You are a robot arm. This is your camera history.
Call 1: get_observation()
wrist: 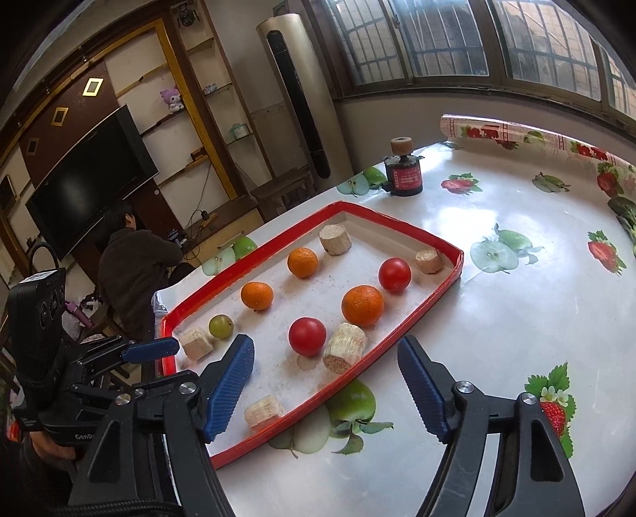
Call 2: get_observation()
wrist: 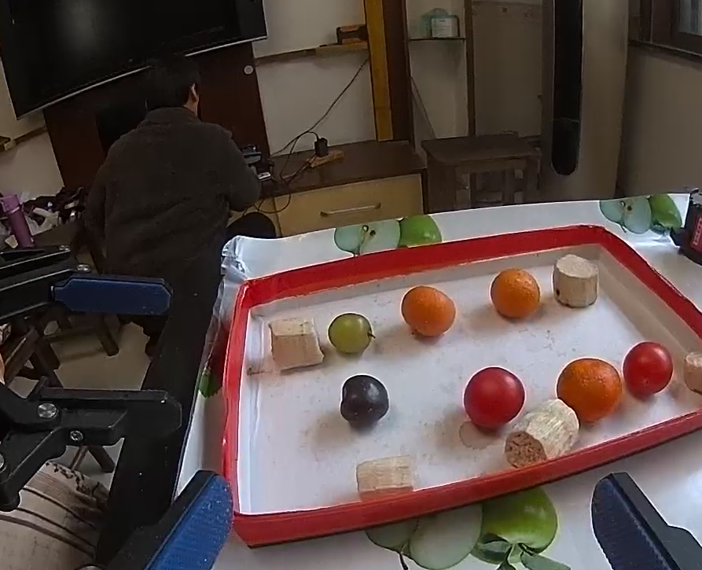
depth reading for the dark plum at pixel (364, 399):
10.0 inches.
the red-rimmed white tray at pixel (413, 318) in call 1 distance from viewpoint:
7.1 inches.
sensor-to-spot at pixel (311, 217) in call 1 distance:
13.1 inches.
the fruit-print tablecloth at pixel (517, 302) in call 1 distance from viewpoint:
6.9 inches.
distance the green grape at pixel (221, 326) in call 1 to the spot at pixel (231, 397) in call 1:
6.7 inches.
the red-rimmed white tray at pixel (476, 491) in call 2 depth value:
7.7 inches.
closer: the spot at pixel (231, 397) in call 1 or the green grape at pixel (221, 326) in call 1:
The spot at pixel (231, 397) in call 1.
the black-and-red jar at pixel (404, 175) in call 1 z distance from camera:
13.4 inches.
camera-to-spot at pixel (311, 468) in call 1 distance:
5.3 inches.
